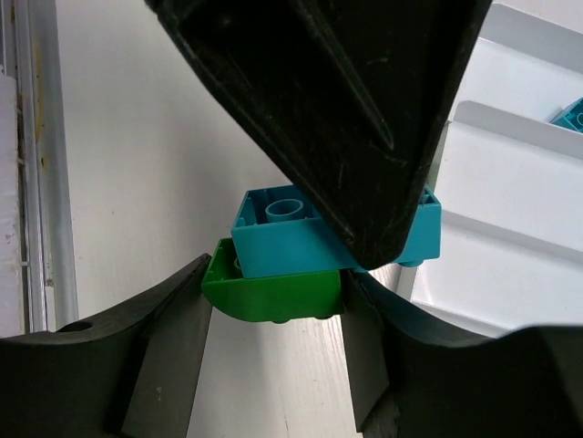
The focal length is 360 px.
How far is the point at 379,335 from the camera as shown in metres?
0.080

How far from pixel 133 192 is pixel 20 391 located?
295 millimetres

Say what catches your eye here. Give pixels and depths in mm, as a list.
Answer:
- green brick (273, 290): 118 mm

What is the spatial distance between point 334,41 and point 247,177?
0.847ft

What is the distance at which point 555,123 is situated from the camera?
1.111ft

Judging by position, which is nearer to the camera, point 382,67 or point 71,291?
point 382,67

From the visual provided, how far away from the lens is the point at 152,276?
0.305 m

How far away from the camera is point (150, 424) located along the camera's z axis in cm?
8.3

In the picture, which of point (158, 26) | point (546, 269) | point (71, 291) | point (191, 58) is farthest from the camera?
point (158, 26)

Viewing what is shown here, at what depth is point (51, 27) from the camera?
1.137ft

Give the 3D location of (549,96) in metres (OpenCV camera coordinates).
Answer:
(0.261, -0.130, 0.357)

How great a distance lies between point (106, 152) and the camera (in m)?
0.324

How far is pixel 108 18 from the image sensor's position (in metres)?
0.351

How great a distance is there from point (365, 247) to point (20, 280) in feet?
1.045

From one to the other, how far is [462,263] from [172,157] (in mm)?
280

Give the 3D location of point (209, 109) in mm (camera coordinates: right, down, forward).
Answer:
(-78, -109, 337)

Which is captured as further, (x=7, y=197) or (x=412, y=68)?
(x=7, y=197)

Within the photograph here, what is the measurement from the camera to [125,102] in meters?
0.335
